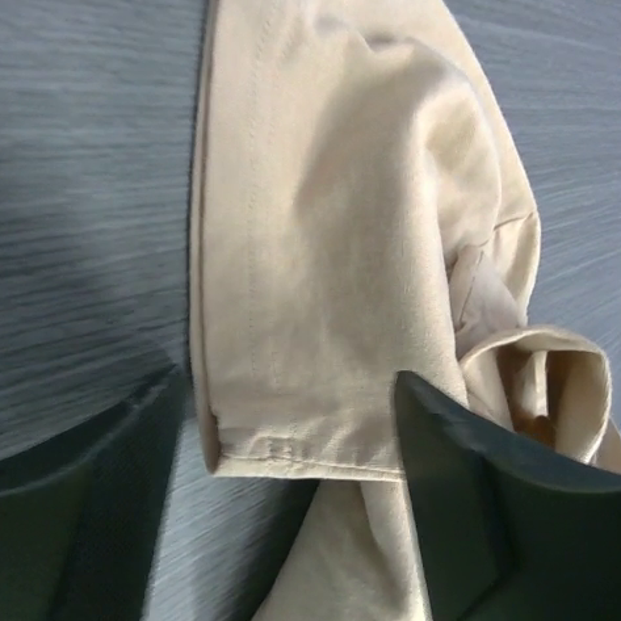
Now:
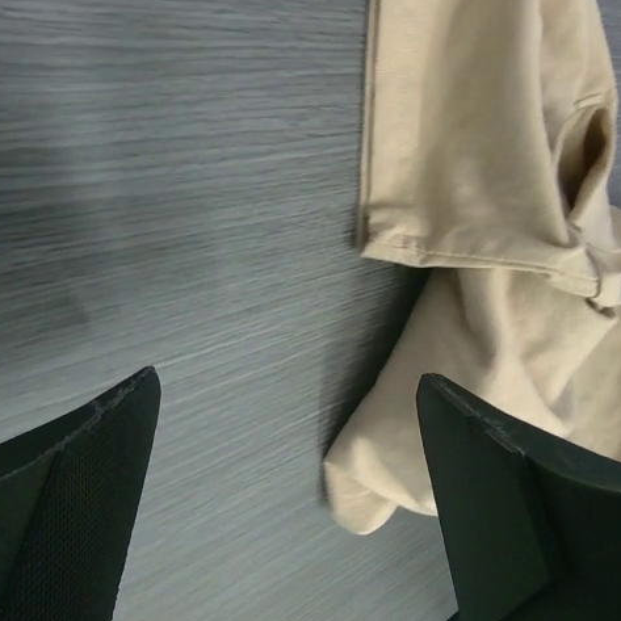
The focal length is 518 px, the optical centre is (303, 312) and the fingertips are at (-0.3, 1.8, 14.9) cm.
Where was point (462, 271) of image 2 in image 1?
[355, 480]
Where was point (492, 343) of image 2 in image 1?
[404, 576]
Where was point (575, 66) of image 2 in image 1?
[488, 195]
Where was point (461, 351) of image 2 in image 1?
[366, 580]
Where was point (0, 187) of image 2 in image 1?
out of view
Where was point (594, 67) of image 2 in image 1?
[510, 190]
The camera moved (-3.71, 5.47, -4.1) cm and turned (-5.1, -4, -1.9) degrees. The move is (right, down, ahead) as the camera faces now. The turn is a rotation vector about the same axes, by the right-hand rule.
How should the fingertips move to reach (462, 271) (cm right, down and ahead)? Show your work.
Same point in image 1: (355, 480)
Lens distortion: small
Without the rotation = (355, 480) rotated by (5.1, 4, 1.9) degrees = (385, 434)
Parallax in y = 434 − 271 = 163 px
Pixels from centre = 434 − 312 = 122 px
Depth = (focal length × move down − pixels from centre × move ahead) ÷ parallax = (518 × 5.47 − 122 × (-4.1)) ÷ 163 = (2833.46 − (-500.2)) ÷ 163 = 3333.66 ÷ 163 = 20.5 cm
Right of the camera = (x − centre x) × depth ÷ focal length = (462 − 303) × 20.5 ÷ 518 = 6.3 cm
Down from the camera = (y − centre y) × depth ÷ focal length = (271 − 312) × 20.5 ÷ 518 = -1.6 cm
Offset = (right, down, depth) − fingertips = (6.3, -1.6, 20.5) − (-0.3, 1.8, 14.9) = (6.6, -3.4, 5.6) cm
Between the fingers? no
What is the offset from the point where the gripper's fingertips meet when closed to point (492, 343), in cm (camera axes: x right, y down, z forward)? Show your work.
Same point in image 1: (404, 576)
Lens distortion: small
Without the rotation = (404, 576) rotated by (5.1, 4, 1.9) degrees = (429, 527)
Parallax in y = 527 − 343 = 184 px
Pixels from centre = 527 − 312 = 215 px
Depth = (focal length × move down − pixels from centre × move ahead) ÷ parallax = (518 × 5.47 − 215 × (-4.1)) ÷ 184 = (2833.46 − (-881.5)) ÷ 184 = 3714.96 ÷ 184 = 20.2 cm
Right of the camera = (x − centre x) × depth ÷ focal length = (492 − 303) × 20.2 ÷ 518 = 7.4 cm
Down from the camera = (y − centre y) × depth ÷ focal length = (343 − 312) × 20.2 ÷ 518 = 1.2 cm
Offset = (right, down, depth) − fingertips = (7.4, 1.2, 20.2) − (-0.3, 1.8, 14.9) = (7.7, -0.6, 5.3) cm
Between the fingers? no
